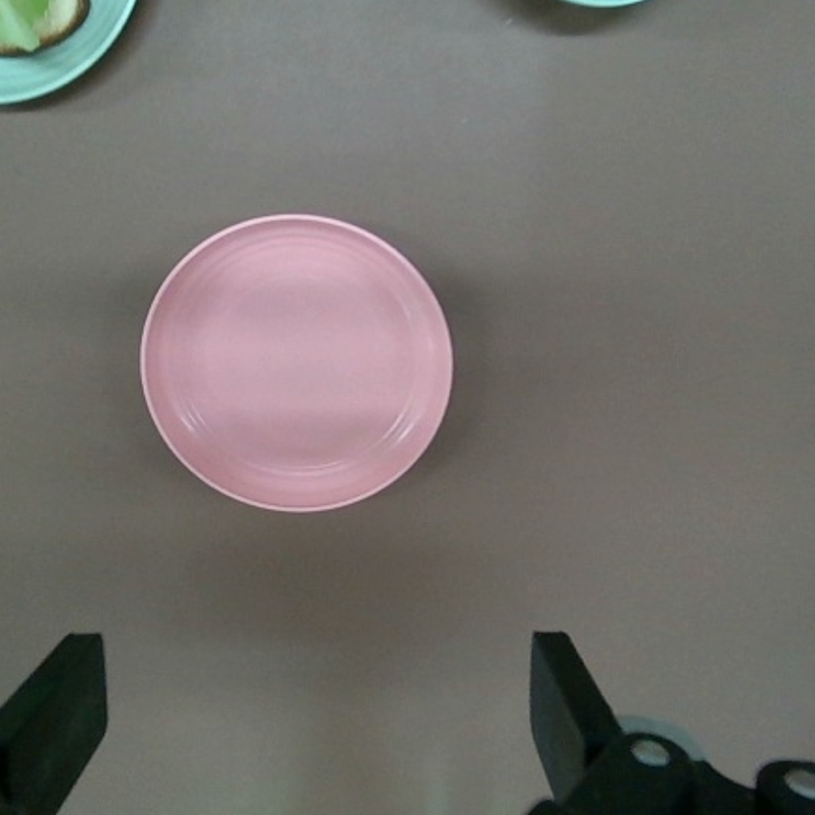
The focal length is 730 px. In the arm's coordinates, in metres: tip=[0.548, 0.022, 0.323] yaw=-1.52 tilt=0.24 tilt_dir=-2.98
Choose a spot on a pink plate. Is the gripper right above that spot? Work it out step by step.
Pink plate: pixel (295, 347)
Spot straight below the gripper: (335, 308)
Offset right in the image ≈ -0.027 m
Offset up in the image ≈ -0.026 m
Image right, in the arm's axes = (cos(yaw), sin(yaw)) = (cos(-1.52), sin(-1.52)) = (0.051, -0.999)
Image up, in the arm's axes = (-sin(yaw), cos(yaw)) = (0.999, 0.051)
Move = offset right × image right + offset up × image up = -0.027 × (0.051, -0.999) + (-0.026) × (0.999, 0.051) = (-0.027, 0.026) m
Target = tip + move = (0.548, 0.022) + (-0.027, 0.026) = (0.521, 0.048) m
Distance to move = √((-0.027)² + 0.026²) = 0.037 m
Lined up (within 0.02 m)? 0.037 ≥ 0.02, so no
